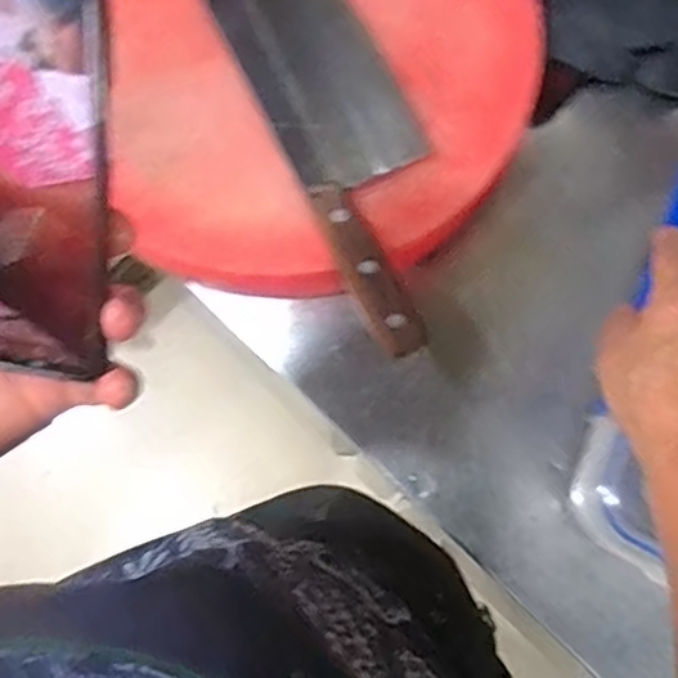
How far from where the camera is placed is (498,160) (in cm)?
52.4

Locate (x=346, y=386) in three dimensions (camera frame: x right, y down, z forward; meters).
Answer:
(0.006, 0.034, 0.545)

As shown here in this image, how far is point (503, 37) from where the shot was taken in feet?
1.79

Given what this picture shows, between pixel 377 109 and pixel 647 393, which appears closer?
pixel 647 393

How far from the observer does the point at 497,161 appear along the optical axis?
1.718 ft

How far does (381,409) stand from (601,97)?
0.993 feet

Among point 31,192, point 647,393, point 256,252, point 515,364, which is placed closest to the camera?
point 31,192

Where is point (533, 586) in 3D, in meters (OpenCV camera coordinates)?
(0.131, 0.166, 0.511)

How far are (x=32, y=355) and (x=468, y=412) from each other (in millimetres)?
340

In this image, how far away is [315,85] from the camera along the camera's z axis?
20.83 inches

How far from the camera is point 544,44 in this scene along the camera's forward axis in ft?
1.77

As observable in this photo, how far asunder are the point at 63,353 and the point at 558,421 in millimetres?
376

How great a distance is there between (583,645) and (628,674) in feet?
0.11

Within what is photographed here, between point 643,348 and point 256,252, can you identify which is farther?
point 256,252

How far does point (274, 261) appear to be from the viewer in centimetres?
49.6

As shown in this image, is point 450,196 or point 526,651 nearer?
point 450,196

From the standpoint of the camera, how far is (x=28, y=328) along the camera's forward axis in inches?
10.36

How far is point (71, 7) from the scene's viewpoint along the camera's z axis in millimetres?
218

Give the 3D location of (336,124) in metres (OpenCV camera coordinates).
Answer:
(-0.001, -0.146, 0.518)

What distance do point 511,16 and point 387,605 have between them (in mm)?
415

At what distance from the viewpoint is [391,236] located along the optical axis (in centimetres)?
50.6

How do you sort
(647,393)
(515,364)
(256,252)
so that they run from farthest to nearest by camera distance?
(515,364) → (256,252) → (647,393)

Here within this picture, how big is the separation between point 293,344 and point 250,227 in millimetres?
98
